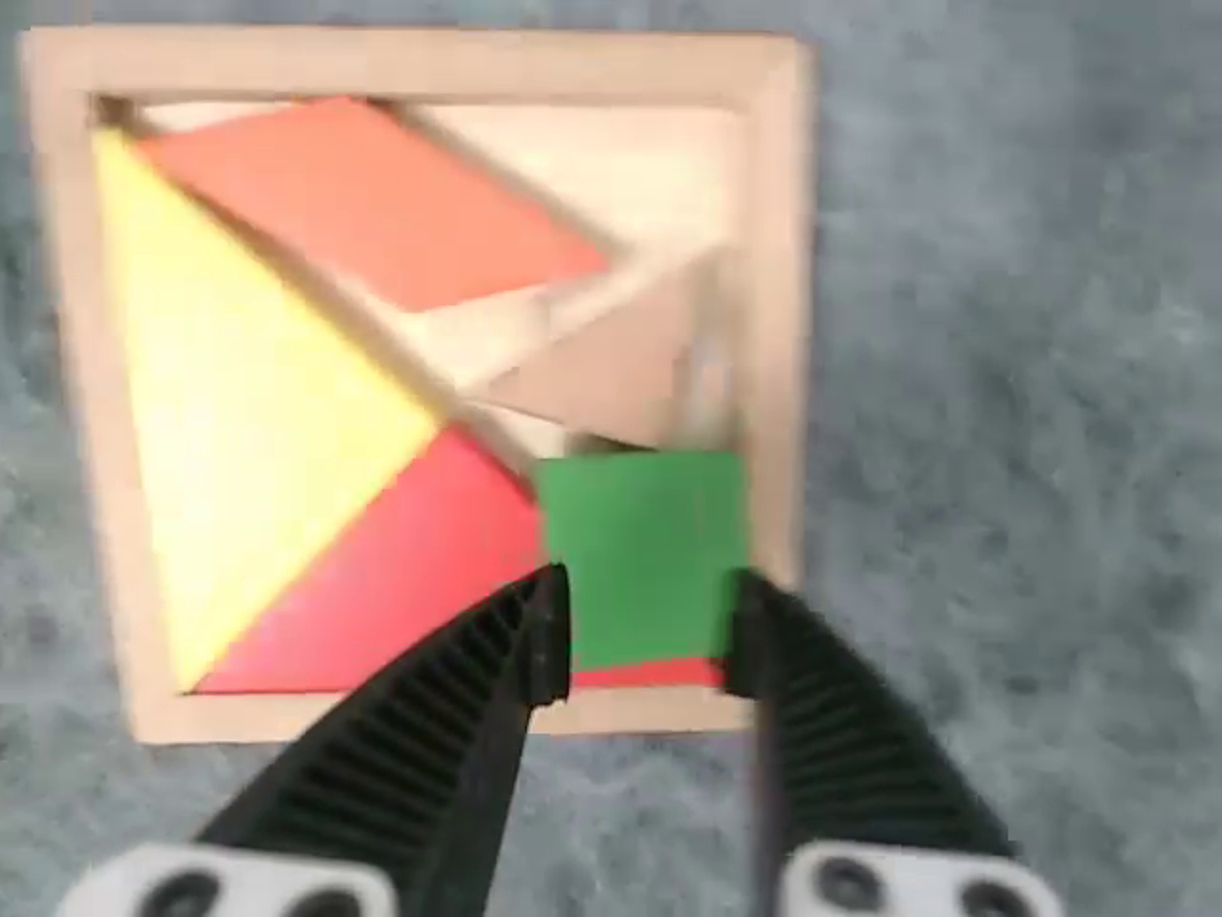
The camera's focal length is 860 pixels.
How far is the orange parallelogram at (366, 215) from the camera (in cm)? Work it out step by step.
Actual size: about 2.7 cm
Endpoints: (336, 270), (415, 128)
Size in the image = sqrt((415 - 336)^2 + (270 - 128)^2) = 162 px
Depth = focal length * actual size / size in the image = 860 * 2.7 / 162 = 14.3 cm
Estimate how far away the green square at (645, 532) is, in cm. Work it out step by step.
Actual size: about 3.5 cm
Endpoints: (639, 453), (655, 661)
Size in the image = sqrt((655 - 639)^2 + (661 - 453)^2) = 209 px
Depth = focal length * actual size / size in the image = 860 * 3.5 / 209 = 14.4 cm
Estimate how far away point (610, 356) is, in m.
0.15
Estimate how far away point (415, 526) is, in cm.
15.1
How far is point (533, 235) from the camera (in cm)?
14.4
